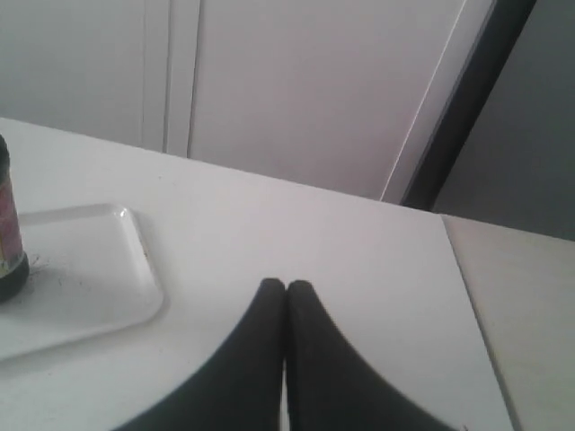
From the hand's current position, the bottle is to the left.
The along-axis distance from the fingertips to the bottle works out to 282 millimeters.
